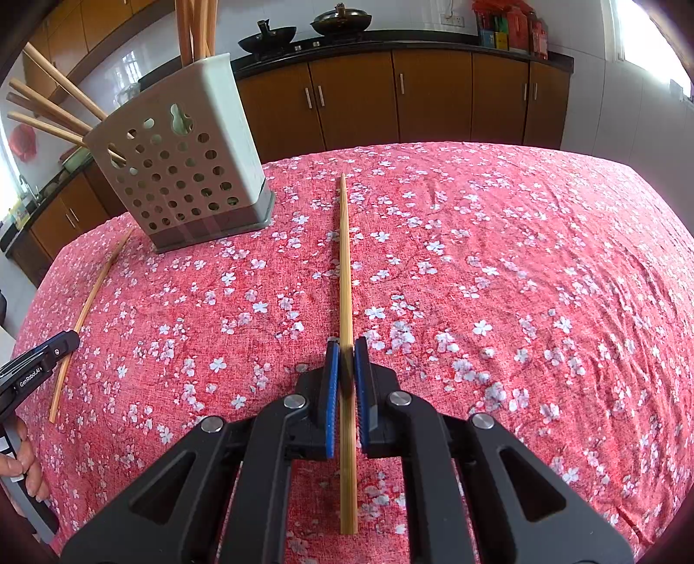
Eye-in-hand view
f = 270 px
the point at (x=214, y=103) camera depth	12.7 centimeters
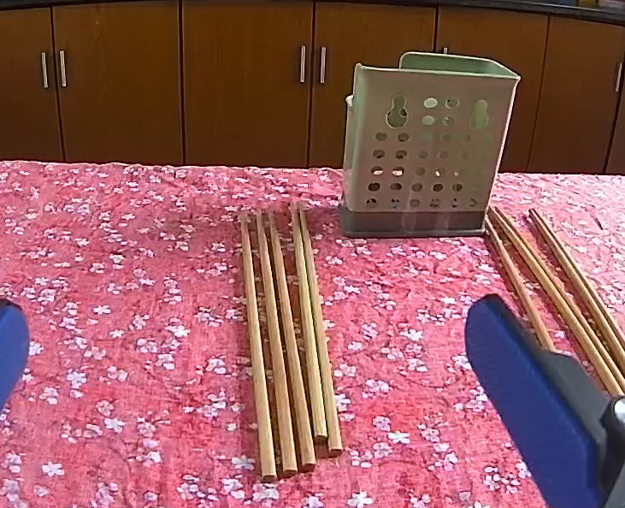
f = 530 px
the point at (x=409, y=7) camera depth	141.0 centimeters
